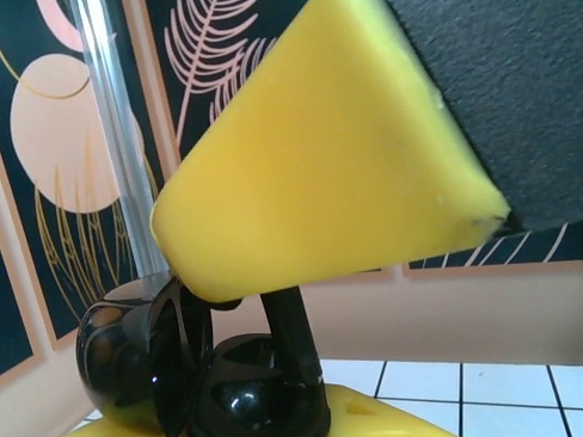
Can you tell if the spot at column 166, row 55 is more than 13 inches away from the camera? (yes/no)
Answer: Yes.
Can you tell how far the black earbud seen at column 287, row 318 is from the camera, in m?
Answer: 0.073 metres.
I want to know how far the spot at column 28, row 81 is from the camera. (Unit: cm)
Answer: 66.2 centimetres.
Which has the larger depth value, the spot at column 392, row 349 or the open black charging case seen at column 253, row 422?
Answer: The spot at column 392, row 349.
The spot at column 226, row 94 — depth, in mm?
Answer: 748 millimetres.
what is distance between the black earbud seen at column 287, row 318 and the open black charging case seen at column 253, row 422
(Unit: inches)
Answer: 0.6 inches.
